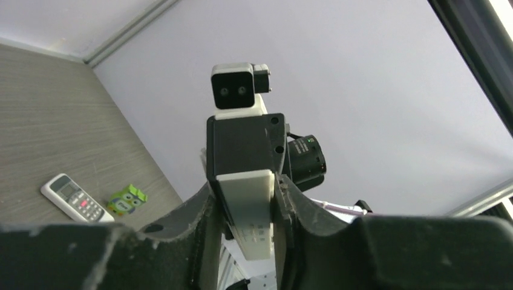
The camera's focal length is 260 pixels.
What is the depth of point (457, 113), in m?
0.763
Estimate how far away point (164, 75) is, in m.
0.816
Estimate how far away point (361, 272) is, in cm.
3.6
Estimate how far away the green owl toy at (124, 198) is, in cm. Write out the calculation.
True span ≈ 5.2 cm
Endpoints: (119, 191), (134, 210)
Span in pixels = √((134 - 119)² + (210 - 191)²) = 24 px
Distance = focal length × true span / span in pixels = 260 × 5.2 / 24 = 56.3 cm
